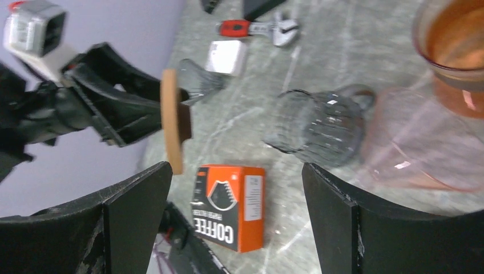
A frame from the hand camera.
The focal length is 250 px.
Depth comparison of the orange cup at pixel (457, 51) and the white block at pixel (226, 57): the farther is the white block.
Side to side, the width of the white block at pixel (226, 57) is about 7.1 cm.
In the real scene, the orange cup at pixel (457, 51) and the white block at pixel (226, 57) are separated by 38.2 cm, point to point.
